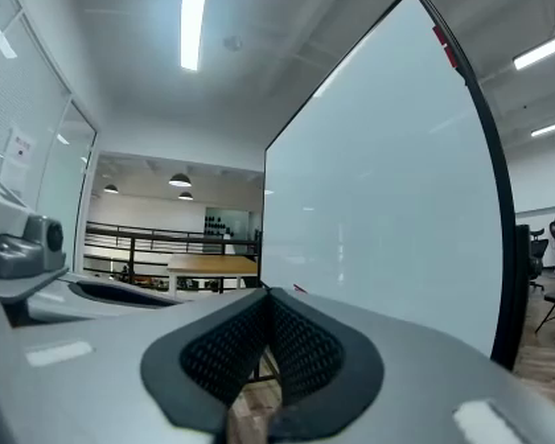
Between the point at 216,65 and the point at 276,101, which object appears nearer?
the point at 216,65

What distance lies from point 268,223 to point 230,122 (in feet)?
8.373

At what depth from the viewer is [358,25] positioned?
5.209 feet

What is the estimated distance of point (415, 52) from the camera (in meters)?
0.295

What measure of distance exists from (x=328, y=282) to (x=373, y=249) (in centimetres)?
21.7

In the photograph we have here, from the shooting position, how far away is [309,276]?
2.403 ft

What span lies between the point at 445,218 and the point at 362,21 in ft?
8.772

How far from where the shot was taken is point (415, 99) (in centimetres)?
32.6

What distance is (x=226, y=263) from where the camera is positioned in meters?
2.204

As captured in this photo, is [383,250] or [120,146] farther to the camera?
[120,146]

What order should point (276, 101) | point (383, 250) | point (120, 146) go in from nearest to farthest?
point (383, 250) → point (120, 146) → point (276, 101)

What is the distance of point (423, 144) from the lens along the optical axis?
0.328m

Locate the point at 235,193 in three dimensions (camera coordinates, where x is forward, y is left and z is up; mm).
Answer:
(4772, 1017, 683)

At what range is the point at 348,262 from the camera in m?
0.547

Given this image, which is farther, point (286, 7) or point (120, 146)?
point (120, 146)

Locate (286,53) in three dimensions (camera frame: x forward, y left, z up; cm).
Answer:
(198.7, -13.0, 210.4)

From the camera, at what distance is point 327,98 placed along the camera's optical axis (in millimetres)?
630

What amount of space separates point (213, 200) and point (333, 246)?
437.0 cm

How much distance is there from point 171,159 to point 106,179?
2.923m

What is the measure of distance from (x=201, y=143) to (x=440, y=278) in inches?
123.66

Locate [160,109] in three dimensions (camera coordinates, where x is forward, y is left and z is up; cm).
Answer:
(250.9, 183.0, 171.5)

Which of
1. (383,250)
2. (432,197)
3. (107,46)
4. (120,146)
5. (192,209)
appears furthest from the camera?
(192,209)

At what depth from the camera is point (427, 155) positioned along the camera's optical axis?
1.062 ft
